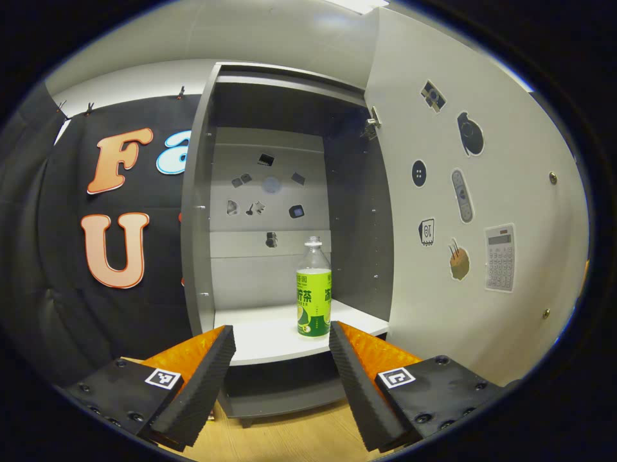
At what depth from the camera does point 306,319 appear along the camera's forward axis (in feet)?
1.102

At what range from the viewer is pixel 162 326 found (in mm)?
520

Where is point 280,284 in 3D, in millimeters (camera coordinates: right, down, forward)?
(-77, 174, 564)

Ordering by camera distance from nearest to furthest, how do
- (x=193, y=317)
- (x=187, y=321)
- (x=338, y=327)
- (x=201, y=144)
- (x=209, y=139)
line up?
(x=338, y=327) → (x=193, y=317) → (x=201, y=144) → (x=209, y=139) → (x=187, y=321)

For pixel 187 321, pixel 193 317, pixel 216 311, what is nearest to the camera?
pixel 193 317

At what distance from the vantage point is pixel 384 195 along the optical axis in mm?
409

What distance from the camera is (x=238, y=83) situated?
29.9 cm

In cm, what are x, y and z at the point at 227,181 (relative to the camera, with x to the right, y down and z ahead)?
(-22.5, -16.2, 53.4)

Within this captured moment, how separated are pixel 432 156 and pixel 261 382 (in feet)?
2.086

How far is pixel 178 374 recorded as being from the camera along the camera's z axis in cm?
5.9

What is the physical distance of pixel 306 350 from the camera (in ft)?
0.949

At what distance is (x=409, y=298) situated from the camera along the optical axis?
0.327 meters

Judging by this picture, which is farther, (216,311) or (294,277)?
(294,277)

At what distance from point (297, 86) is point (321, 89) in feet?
0.198

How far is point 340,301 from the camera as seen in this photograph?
1.872ft

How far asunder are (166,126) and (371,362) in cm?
94.4

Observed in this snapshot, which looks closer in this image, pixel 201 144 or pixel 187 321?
pixel 201 144

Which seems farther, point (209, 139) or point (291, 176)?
point (291, 176)

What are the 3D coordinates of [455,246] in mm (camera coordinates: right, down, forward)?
(220, 24, 248)

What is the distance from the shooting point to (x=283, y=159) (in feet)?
1.980

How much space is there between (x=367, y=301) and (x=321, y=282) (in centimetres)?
19.6

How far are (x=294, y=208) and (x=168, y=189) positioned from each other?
44.1 centimetres

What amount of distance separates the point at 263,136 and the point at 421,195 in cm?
50.9
